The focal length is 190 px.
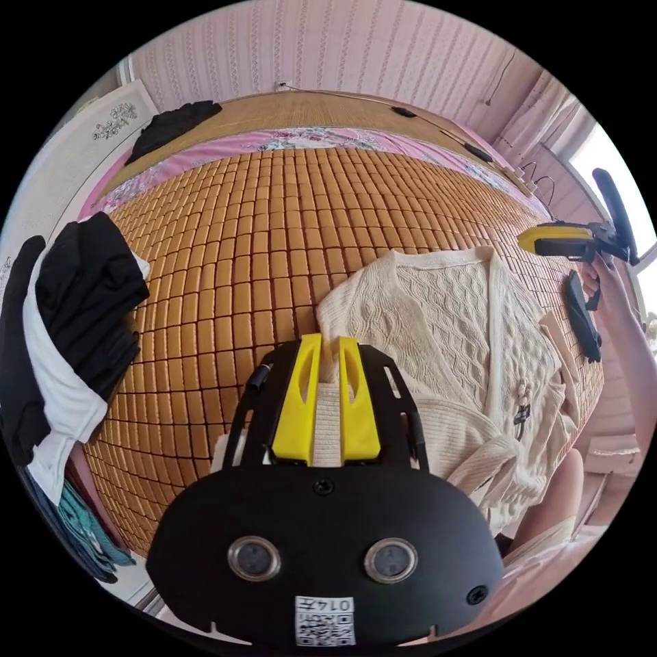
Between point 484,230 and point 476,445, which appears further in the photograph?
point 484,230

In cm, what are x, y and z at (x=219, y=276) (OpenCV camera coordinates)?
(-14.2, -7.5, 21.3)

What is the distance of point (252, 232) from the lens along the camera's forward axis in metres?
0.235

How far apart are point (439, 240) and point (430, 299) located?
4.87 inches

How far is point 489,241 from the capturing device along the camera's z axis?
0.292 meters

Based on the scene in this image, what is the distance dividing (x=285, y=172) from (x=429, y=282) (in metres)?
0.323

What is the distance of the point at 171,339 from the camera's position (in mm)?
189

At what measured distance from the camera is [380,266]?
225 mm

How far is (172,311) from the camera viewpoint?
19.6 centimetres

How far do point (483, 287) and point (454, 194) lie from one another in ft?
0.855

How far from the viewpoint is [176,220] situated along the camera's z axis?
0.233 metres

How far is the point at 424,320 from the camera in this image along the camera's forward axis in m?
0.223

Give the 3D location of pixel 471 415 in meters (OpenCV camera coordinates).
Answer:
(0.177, 0.101, 0.192)

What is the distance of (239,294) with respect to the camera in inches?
8.27

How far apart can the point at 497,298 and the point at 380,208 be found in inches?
9.76

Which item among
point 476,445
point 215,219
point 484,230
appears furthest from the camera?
point 484,230

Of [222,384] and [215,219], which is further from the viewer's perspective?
[215,219]

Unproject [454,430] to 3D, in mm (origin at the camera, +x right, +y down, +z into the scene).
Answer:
(148, 115, 188)

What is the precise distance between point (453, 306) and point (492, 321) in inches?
3.26

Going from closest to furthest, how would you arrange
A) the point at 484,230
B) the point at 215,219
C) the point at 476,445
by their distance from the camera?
the point at 476,445, the point at 215,219, the point at 484,230

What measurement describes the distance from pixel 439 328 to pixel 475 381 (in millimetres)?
93

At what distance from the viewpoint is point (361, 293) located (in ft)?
0.715
